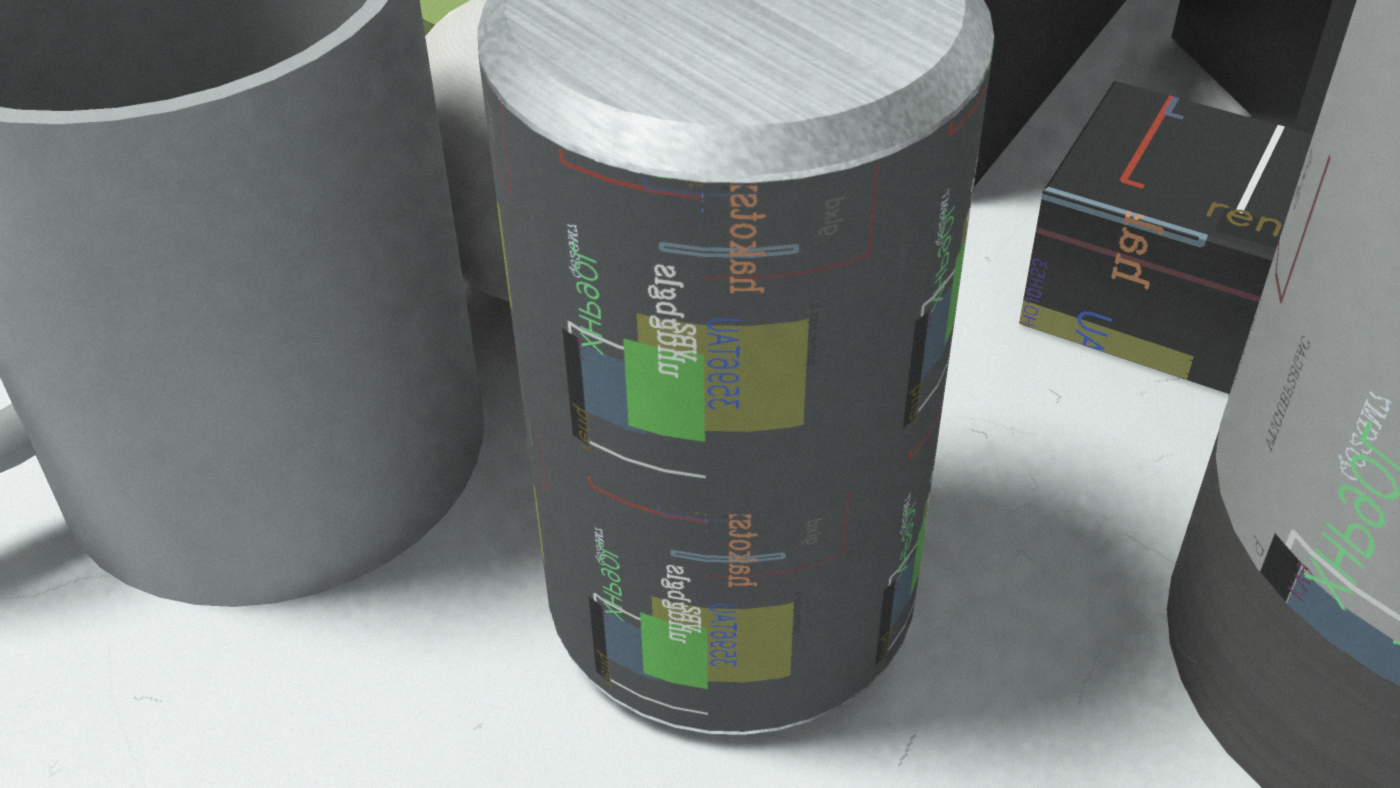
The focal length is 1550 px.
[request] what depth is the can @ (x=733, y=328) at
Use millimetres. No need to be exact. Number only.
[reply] 193
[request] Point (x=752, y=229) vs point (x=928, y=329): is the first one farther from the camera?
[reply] No.
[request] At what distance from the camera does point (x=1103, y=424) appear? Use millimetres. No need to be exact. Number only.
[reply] 312
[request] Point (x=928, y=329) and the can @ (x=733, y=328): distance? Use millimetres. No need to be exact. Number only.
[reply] 32
